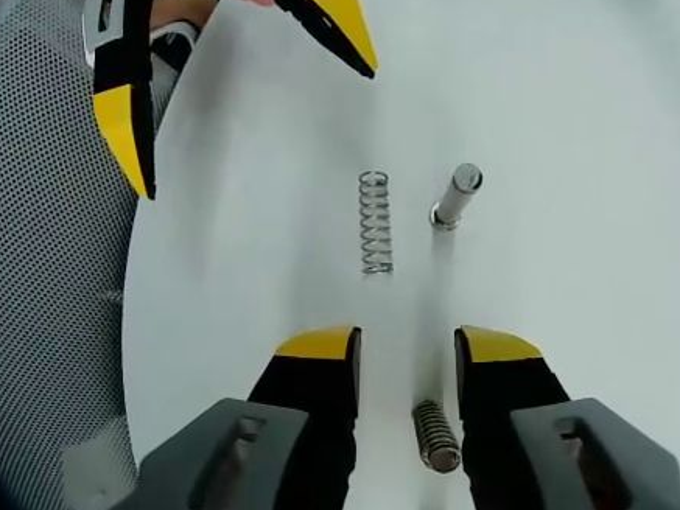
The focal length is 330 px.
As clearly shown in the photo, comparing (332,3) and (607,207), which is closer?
(332,3)

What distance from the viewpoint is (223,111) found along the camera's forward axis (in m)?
0.209

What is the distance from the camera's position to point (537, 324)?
15.8 cm

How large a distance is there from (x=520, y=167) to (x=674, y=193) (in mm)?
154

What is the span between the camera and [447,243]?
0.174 meters

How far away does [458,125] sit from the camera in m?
0.188

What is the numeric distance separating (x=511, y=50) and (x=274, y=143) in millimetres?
195

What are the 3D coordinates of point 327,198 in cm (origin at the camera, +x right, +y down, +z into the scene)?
(-0.7, -3.2, 18.7)

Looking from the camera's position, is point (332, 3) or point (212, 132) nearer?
point (332, 3)

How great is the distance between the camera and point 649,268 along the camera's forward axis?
152mm

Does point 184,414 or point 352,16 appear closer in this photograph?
point 352,16

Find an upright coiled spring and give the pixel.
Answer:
[431,434]

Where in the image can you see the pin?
(455, 195)

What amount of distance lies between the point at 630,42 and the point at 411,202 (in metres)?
0.309

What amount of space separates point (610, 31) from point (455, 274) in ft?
1.005

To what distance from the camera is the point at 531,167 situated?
0.177 m

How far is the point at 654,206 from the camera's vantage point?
0.160 meters

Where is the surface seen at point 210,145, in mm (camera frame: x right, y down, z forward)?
(-90, -70, 204)

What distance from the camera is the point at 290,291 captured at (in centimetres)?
17.8
